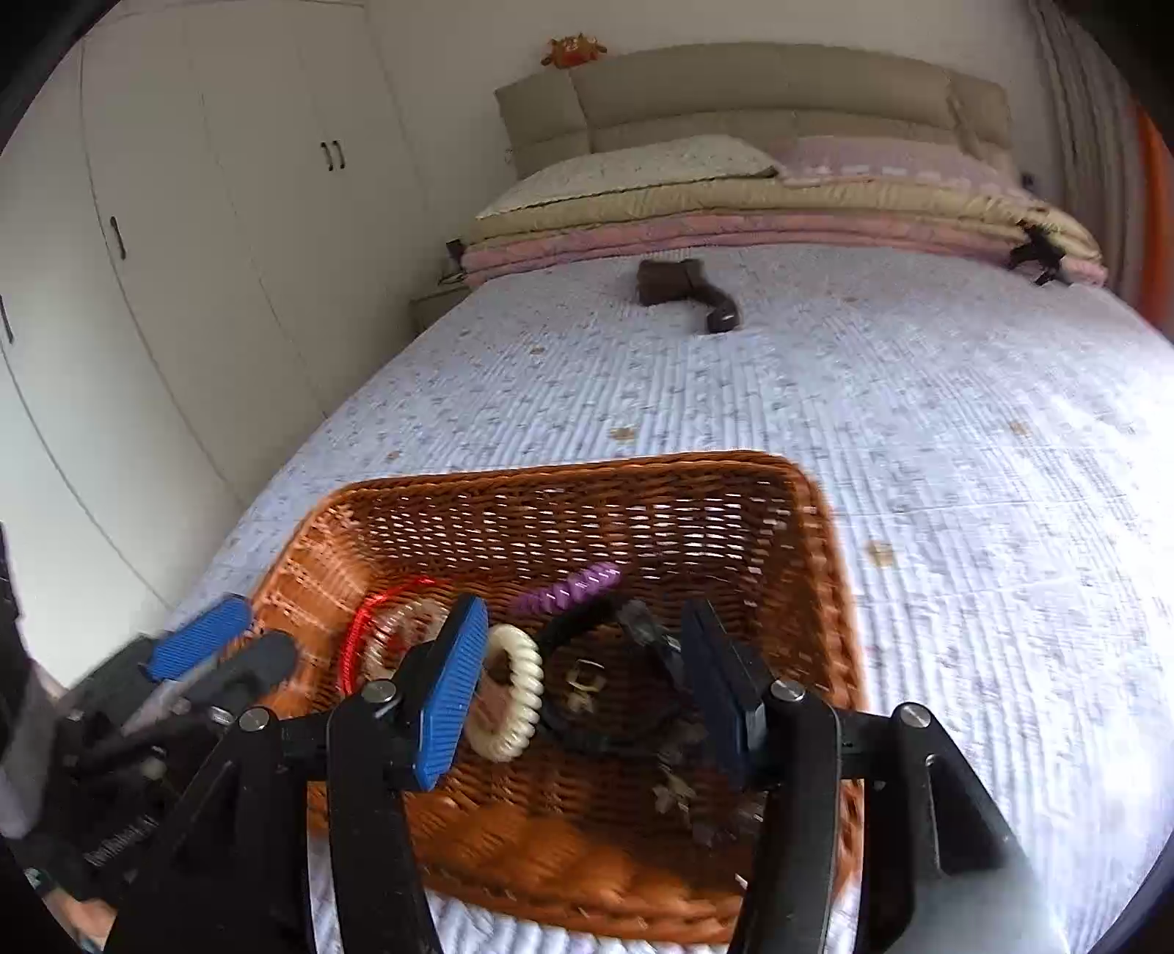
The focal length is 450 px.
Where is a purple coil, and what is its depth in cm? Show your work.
Pixel: (585, 584)
Edges: (517, 612), (619, 570)
Span in pixels = sqrt((619 - 517)**2 + (612 - 570)**2) = 110 px
Actual span ~ 4.5 cm
Distance from the camera = focal length * actual span / span in pixels = 450 * 4.5 / 110 = 18.4 cm
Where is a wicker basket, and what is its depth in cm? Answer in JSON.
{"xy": [564, 820], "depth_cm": 14.1}
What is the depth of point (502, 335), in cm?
60.2
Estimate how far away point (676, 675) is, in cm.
14.4
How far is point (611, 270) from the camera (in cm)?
77.5
